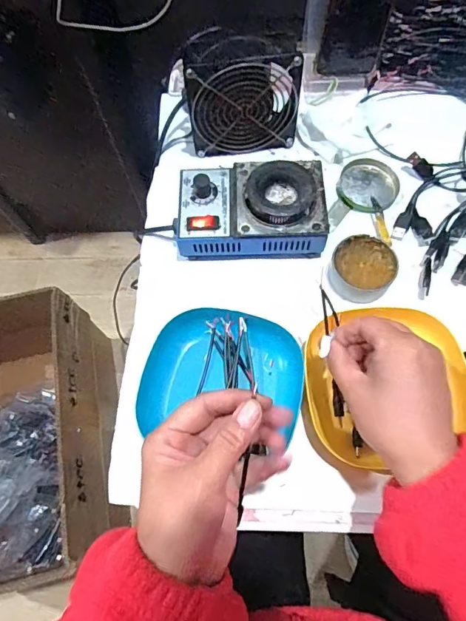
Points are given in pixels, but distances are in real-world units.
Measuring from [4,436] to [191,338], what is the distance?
47.9cm

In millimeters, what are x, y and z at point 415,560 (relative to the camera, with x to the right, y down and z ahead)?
(111, 153, 268)

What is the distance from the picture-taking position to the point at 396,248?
1.518 feet

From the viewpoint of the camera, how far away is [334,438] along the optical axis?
0.377m

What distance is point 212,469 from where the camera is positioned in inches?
10.33

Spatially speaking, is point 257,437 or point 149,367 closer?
point 257,437

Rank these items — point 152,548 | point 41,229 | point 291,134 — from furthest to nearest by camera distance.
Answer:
1. point 41,229
2. point 291,134
3. point 152,548

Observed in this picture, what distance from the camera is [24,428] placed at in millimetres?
733

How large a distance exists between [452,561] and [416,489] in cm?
4.2

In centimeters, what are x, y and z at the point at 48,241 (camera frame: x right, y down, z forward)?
(-45.6, -17.1, 108.6)

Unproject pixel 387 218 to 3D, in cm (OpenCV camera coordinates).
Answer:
(17.0, -10.1, 48.1)

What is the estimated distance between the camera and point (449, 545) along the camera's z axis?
26.1 cm

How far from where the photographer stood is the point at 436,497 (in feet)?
0.873

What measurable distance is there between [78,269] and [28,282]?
0.387 ft

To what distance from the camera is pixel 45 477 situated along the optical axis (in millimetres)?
730

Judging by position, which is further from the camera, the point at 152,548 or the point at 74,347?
the point at 74,347

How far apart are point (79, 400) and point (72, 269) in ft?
1.430

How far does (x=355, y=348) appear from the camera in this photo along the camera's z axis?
35.4cm

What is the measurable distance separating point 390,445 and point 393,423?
0.58 inches

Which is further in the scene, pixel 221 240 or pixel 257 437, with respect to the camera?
pixel 221 240

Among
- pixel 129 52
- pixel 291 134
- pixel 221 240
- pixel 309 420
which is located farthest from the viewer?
pixel 129 52

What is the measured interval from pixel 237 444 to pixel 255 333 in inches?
6.32

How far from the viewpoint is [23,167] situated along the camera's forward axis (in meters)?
0.925
